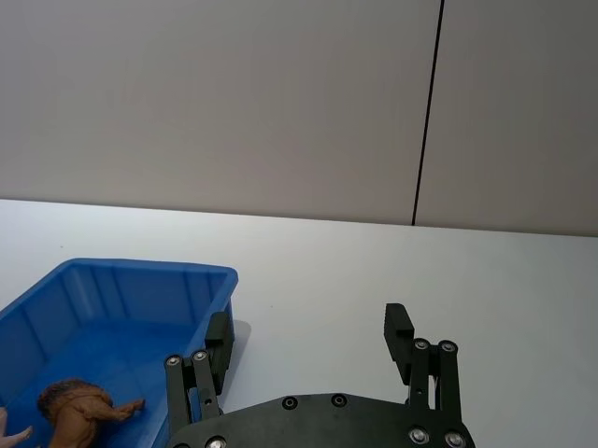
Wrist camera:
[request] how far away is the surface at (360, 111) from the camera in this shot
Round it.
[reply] 51 cm
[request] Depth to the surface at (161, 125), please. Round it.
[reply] 57 cm
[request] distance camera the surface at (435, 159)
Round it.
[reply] 52 cm
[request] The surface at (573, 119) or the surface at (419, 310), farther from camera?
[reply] The surface at (573, 119)
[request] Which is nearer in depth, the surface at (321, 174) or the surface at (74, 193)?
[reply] The surface at (321, 174)
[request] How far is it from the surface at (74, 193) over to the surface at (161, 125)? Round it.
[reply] 23 cm
